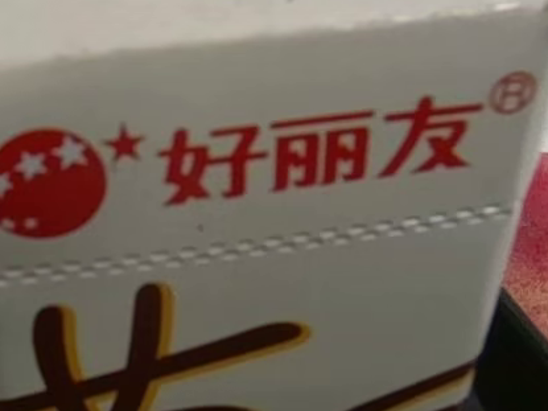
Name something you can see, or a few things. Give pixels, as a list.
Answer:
- carton [207,235]

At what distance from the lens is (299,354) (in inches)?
3.10

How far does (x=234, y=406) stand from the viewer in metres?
0.08

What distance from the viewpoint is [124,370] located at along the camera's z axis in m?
0.07

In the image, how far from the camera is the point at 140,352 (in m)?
0.07

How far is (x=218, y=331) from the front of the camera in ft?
0.24

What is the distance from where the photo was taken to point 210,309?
7.2cm
